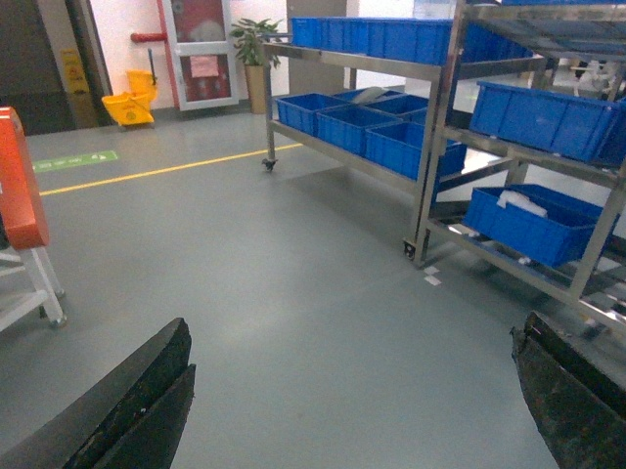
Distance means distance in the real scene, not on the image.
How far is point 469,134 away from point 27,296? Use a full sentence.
Taking depth into account, point 469,134 and point 27,296 are 1.73 meters apart.
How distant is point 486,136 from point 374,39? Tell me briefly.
The Euclidean distance from point 374,39 to point 486,136 measures 0.76 meters.
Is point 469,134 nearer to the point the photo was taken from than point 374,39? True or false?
true
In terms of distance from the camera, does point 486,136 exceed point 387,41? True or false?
false
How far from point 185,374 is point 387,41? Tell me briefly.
The distance separating point 387,41 and point 185,374 is roughly 1.94 meters.
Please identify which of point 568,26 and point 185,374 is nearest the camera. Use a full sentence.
Between point 185,374 and point 568,26, the nearer to the camera turns out to be point 185,374.
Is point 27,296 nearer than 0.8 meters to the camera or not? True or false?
false
